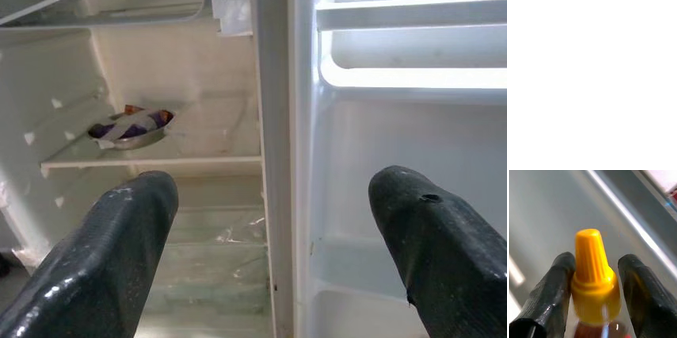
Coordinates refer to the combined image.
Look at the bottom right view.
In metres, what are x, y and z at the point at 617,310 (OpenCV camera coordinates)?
(0.014, 0.034, 0.085)

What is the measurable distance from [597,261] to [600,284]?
1.2cm

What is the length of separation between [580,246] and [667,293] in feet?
0.148

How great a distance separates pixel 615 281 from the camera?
80 mm

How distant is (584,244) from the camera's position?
0.072 m

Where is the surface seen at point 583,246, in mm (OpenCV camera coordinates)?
(-5, -4, 72)

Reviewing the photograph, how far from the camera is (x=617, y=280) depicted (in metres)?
0.083

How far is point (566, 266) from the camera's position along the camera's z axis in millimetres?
81

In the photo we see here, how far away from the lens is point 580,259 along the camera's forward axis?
0.073 m

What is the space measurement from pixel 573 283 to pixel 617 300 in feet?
0.093

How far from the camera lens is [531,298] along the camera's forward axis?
0.196ft

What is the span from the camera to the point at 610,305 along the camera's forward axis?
7.9 centimetres

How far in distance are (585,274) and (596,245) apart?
0.016 m

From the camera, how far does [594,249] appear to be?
72 mm
